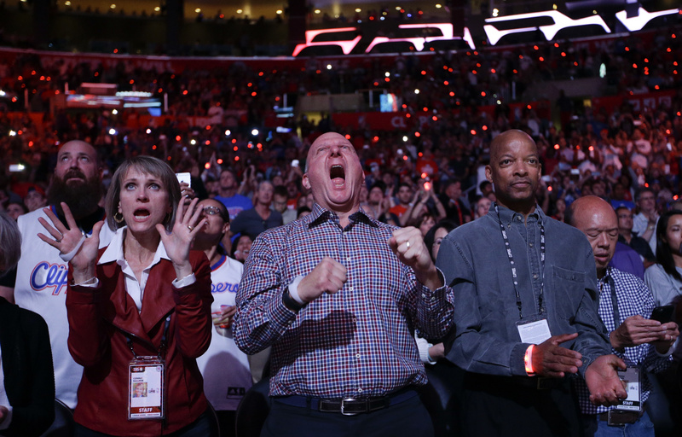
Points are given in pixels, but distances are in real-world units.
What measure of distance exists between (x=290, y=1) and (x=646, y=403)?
2598 cm

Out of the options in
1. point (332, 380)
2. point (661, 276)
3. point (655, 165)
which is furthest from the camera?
point (655, 165)

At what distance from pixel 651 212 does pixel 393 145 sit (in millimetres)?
9284

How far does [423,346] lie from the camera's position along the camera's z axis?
384 centimetres

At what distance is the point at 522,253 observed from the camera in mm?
2701

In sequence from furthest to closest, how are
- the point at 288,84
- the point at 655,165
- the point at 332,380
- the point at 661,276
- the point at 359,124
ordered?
the point at 288,84 > the point at 359,124 > the point at 655,165 > the point at 661,276 > the point at 332,380

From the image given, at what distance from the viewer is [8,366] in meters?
2.20

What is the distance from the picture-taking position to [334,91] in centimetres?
1981

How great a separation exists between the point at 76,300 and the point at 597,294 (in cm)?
192

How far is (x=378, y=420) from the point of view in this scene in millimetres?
2357

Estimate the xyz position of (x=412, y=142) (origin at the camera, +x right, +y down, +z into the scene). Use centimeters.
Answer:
(164, -174, 1616)

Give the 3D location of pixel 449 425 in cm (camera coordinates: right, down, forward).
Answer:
(53, 100, 341)

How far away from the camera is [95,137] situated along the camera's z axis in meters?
15.9

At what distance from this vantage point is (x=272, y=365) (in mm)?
2561

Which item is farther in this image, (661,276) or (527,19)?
(527,19)

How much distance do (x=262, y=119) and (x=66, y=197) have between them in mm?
16152

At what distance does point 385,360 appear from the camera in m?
2.39

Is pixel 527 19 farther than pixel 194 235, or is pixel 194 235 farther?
pixel 527 19

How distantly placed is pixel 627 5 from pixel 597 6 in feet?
3.40

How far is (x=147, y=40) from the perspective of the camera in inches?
1088

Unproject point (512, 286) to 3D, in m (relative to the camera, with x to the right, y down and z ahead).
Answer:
(0.64, 0.25, 2.63)

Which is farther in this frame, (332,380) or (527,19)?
(527,19)

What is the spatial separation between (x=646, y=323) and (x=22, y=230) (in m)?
2.71
